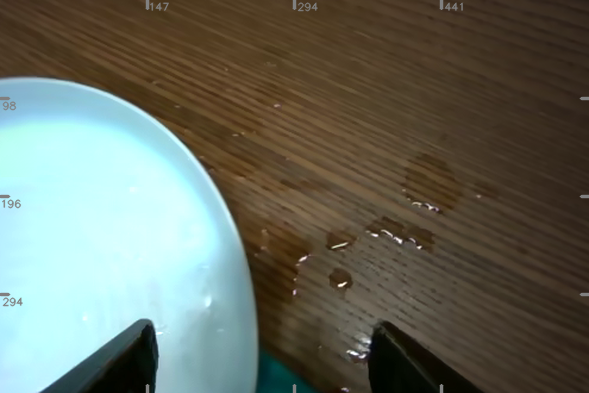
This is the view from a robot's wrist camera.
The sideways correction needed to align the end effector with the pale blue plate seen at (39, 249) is 0.089 m to the left.
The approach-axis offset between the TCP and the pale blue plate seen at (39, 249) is 0.059 m.
